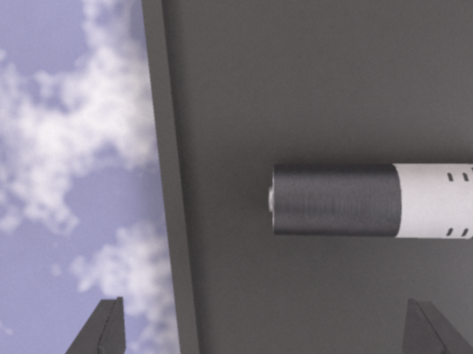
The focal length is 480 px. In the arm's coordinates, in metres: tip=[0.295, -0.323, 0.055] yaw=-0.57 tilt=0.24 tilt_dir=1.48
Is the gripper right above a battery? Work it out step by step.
Battery: at (392, 200)
Spot straight below the gripper: (269, 270)
Gap right in the image ≈ 0.033 m
Gap up in the image ≈ 0.028 m
Image right, in the arm's axes = (cos(yaw), sin(yaw)) = (cos(-0.57), sin(-0.57)) = (0.842, -0.540)
Image up, in the arm's axes = (-sin(yaw), cos(yaw)) = (0.540, 0.842)
Move = gap right × image right + gap up × image up = 0.033 × (0.842, -0.540) + 0.028 × (0.540, 0.842) = (0.043, 0.006) m
Target = tip + move = (0.295, -0.323) + (0.043, 0.006) = (0.338, -0.317) m
Length of the move = √(0.043² + 0.006²) = 0.043 m
Lined up (within 0.02 m)? 0.043 ≥ 0.02, so no
